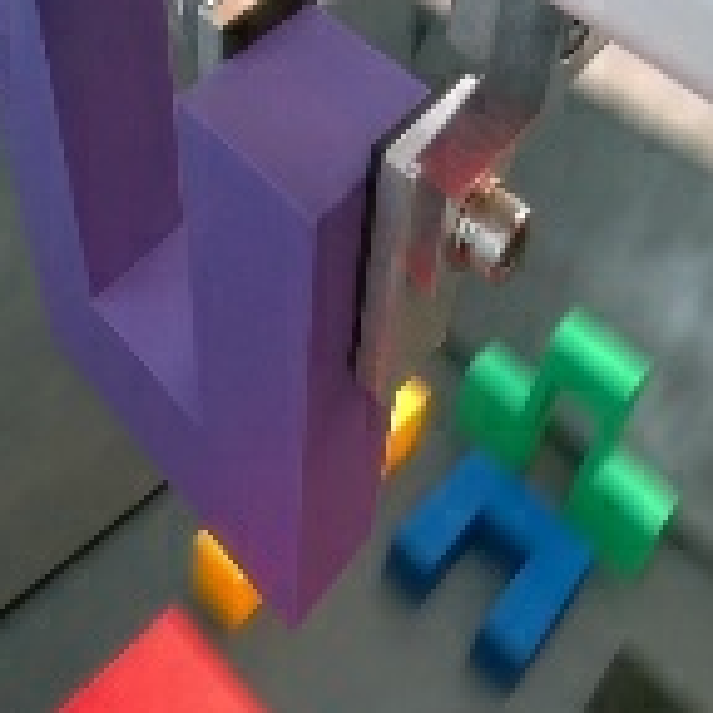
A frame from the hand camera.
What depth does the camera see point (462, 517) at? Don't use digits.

Fifty-two centimetres.

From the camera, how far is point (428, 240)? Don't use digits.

Twelve centimetres.

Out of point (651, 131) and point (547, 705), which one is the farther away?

Point (651, 131).

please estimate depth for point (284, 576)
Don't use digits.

Seventeen centimetres.

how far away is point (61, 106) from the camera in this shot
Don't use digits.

Sixteen centimetres.

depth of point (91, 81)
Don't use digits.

Sixteen centimetres.

